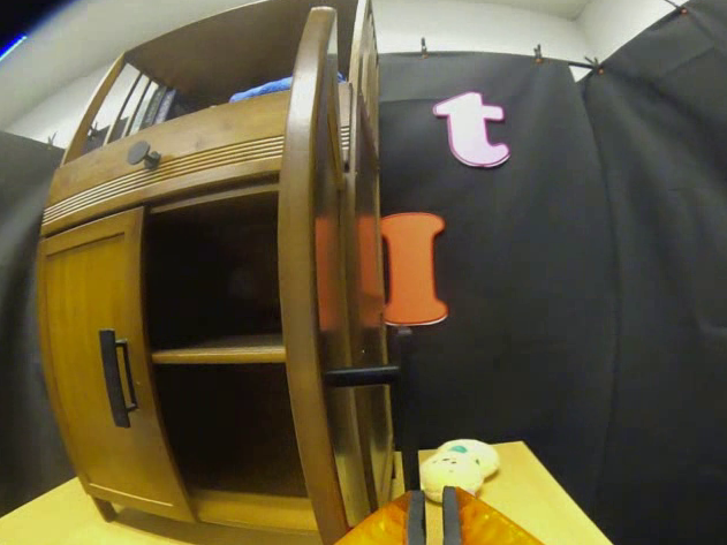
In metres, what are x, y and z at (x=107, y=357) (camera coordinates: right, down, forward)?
(-0.344, 0.104, 0.389)

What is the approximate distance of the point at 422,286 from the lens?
3.115 ft

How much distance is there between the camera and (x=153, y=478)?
417 mm

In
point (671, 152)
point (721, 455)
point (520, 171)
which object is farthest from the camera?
point (520, 171)

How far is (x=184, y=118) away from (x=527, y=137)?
0.904 m

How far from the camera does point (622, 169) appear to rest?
2.719 ft

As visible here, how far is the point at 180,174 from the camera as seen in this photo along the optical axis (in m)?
0.442

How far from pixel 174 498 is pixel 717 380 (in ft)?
3.464

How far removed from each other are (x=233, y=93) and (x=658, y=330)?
1.257 metres

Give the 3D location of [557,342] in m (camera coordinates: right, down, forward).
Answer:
(0.516, 0.201, 0.867)

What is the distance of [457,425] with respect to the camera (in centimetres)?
90.1

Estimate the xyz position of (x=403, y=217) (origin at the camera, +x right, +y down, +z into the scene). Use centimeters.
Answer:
(10.2, -16.8, 96.0)

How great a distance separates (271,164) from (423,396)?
78.3 centimetres

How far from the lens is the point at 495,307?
0.918 meters

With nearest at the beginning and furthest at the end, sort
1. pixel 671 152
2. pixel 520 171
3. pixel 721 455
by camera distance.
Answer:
pixel 721 455
pixel 671 152
pixel 520 171

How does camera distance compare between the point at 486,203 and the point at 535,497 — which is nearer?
the point at 535,497

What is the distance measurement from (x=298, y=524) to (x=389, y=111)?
111.9 centimetres

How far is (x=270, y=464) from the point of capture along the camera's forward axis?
0.618m

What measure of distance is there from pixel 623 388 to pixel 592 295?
306 millimetres

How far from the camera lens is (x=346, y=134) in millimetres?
422

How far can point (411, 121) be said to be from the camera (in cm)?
98.6

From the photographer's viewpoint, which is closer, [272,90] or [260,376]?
[272,90]
